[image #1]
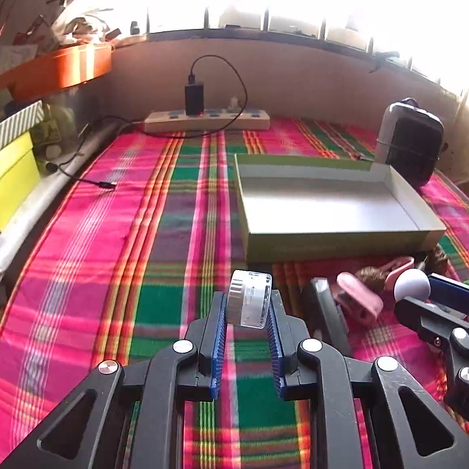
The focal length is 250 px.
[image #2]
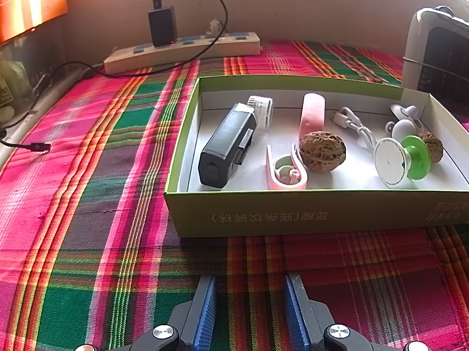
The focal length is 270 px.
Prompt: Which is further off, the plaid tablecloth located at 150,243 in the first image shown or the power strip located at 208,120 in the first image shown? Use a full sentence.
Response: Of the pair the plaid tablecloth located at 150,243 in the first image shown and the power strip located at 208,120 in the first image shown, the one farther out is the power strip.

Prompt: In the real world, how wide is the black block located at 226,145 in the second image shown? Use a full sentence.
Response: The real width of the black block located at 226,145 in the second image shown is roughly 2.4 cm.

